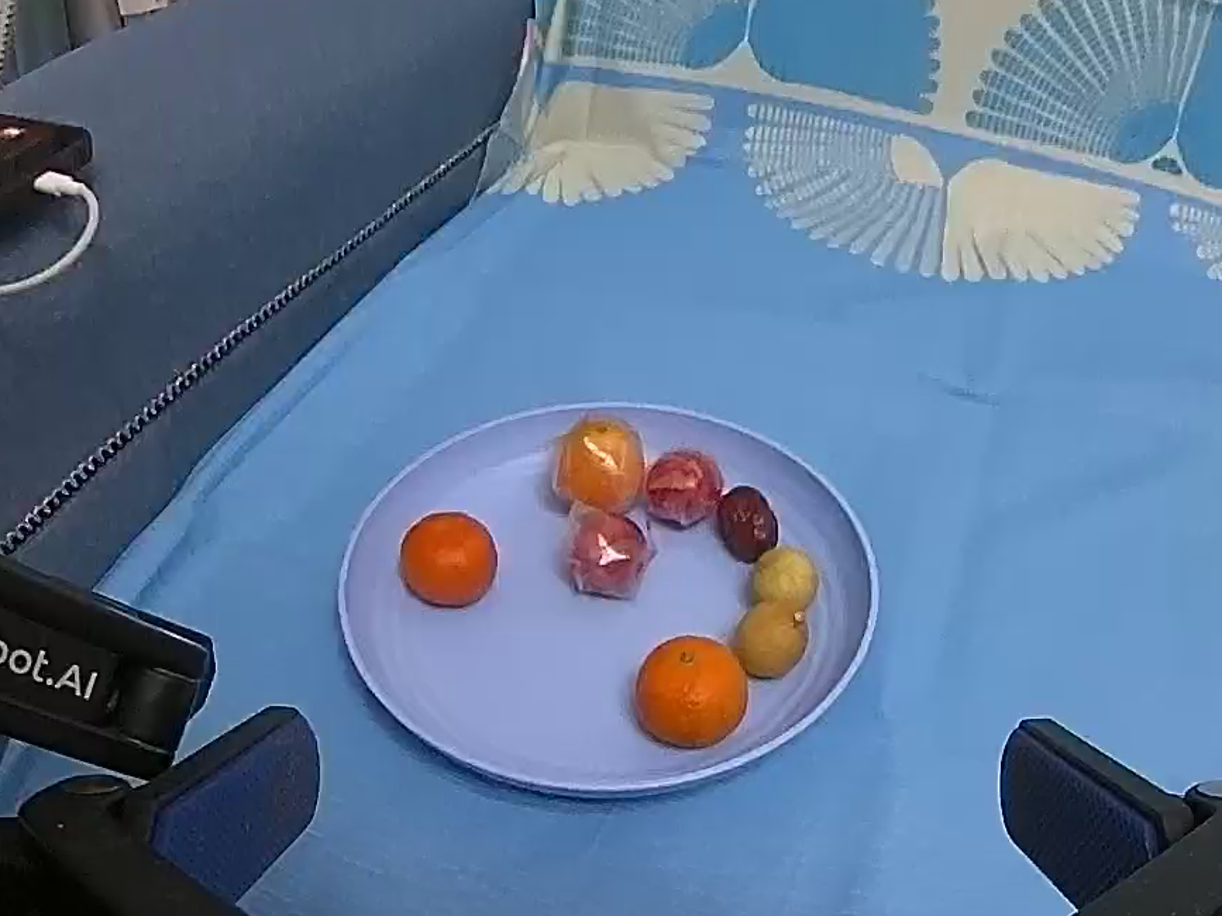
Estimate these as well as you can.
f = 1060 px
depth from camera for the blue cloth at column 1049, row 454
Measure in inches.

About 18.8 inches.

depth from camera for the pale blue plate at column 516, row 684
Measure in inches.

About 14.7 inches.

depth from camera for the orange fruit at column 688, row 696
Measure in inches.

About 13.4 inches.

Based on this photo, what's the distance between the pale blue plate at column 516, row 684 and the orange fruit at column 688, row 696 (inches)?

That's roughly 2.7 inches.

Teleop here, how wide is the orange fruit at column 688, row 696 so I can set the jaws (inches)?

1.5 inches

